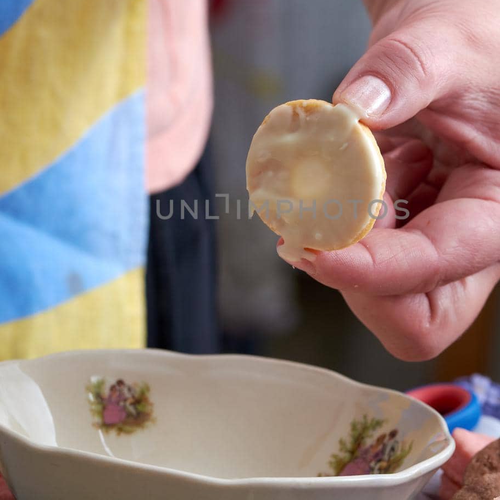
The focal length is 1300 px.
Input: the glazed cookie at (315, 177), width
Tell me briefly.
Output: Close to 0.048 meters.
